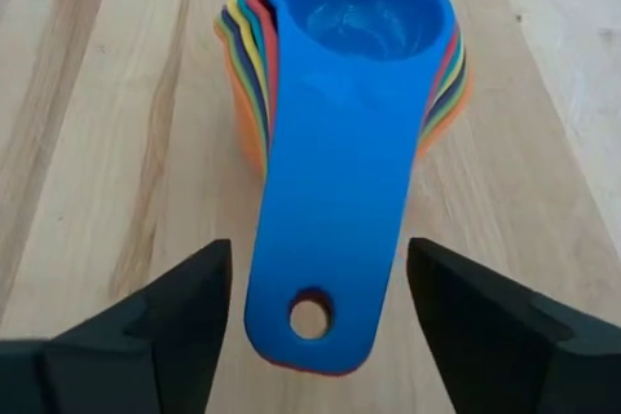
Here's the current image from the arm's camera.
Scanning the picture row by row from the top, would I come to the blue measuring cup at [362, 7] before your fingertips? Yes
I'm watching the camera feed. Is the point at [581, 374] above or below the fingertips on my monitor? Below
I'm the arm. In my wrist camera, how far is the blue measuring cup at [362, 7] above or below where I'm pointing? Up by 0.062 metres
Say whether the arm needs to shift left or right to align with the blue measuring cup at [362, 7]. Right
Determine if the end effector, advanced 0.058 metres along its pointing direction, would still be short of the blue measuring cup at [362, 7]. No
